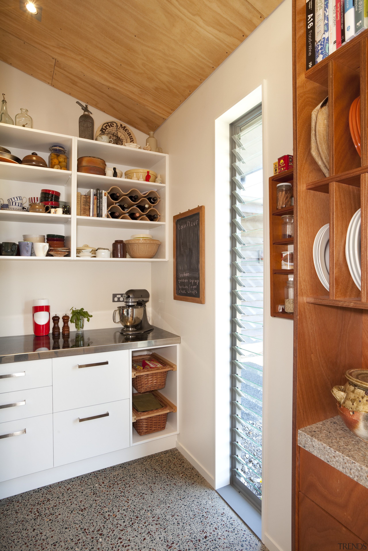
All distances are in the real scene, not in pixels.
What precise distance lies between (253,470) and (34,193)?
8.44 feet

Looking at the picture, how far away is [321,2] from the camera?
0.97m

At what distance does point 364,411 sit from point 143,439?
6.27 ft

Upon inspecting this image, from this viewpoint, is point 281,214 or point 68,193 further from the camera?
point 68,193

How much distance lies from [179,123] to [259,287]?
1.48m

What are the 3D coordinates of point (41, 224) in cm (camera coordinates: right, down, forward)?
(-119, -43, 257)

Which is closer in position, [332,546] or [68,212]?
[332,546]

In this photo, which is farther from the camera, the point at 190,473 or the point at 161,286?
the point at 161,286

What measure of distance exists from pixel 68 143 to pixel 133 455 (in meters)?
2.41

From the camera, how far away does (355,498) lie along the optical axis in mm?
835

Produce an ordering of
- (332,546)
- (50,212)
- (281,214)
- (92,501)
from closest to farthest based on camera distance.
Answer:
1. (332,546)
2. (281,214)
3. (92,501)
4. (50,212)

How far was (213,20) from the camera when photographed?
5.35 ft

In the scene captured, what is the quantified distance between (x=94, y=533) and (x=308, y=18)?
251 centimetres

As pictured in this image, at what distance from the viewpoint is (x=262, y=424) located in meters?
1.55

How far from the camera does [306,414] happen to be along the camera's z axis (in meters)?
1.02

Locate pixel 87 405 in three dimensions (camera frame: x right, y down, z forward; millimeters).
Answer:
(-661, 892, 2111)

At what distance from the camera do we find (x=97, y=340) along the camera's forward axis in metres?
2.33

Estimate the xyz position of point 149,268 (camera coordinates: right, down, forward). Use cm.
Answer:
(-35, -6, 306)

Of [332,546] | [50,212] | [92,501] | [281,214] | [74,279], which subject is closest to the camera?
[332,546]

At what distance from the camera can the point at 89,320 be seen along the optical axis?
9.12 feet

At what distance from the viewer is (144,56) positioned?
6.68 feet

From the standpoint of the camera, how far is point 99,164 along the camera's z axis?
2.43 m

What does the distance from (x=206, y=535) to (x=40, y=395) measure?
125 centimetres
